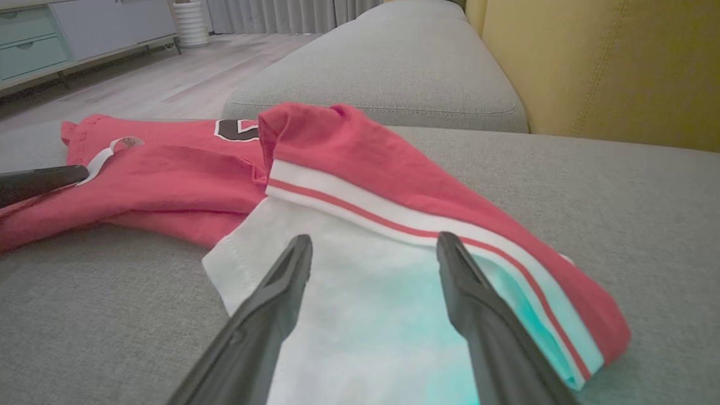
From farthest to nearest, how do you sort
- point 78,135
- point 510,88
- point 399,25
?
point 399,25 > point 510,88 > point 78,135

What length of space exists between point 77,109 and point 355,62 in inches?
73.28

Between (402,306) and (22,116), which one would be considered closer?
(402,306)

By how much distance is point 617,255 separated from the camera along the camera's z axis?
0.530ft

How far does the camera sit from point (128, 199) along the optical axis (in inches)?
6.95

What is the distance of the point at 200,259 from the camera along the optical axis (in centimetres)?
17.1

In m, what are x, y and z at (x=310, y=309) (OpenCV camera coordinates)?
(-0.021, 0.044, 0.128)

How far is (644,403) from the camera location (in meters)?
0.104

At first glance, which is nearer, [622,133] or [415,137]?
[415,137]

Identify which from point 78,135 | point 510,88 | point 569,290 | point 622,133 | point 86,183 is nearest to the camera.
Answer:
point 569,290

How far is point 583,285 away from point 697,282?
0.298ft

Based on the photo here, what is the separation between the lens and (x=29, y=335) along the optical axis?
0.464 ft

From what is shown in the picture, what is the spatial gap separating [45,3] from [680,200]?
9.097ft

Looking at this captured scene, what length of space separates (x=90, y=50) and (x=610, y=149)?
2.835m

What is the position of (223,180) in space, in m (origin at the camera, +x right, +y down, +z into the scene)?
(-0.086, -0.014, 0.200)

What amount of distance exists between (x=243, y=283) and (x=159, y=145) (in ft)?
0.442

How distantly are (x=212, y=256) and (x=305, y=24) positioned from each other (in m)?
3.909

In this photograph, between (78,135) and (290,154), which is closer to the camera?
(290,154)

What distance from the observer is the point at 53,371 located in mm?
127

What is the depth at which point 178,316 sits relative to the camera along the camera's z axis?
0.473ft

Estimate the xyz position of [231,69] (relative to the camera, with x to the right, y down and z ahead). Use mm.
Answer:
(-911, -938, 2269)

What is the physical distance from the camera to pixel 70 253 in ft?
0.600

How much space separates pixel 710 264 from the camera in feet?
0.505
